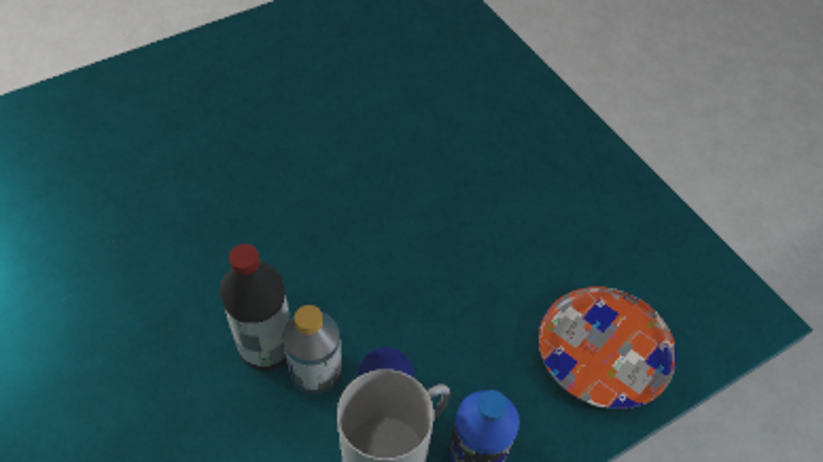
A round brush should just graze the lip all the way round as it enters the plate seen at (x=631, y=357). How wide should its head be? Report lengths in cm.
16.8
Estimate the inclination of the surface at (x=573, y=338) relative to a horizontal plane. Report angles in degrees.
0
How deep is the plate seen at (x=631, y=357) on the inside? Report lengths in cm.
1.2
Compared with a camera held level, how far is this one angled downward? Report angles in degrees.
54
